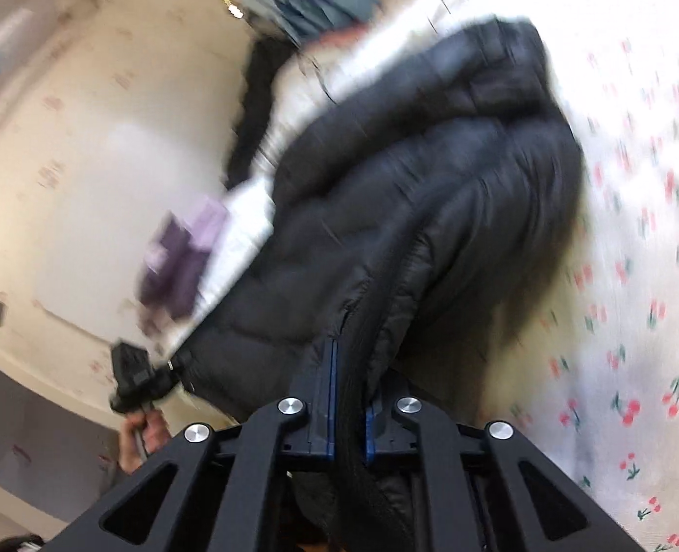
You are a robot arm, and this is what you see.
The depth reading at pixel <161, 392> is 0.383 m.
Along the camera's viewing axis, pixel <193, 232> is 0.716 m out.
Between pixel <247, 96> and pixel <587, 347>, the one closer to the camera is pixel <587, 347>.
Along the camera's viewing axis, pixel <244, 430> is 0.069 m out.
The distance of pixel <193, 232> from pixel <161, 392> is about 0.455 m.
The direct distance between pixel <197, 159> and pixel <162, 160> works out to 0.151 m.
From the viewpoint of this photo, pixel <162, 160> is 0.998 m away.
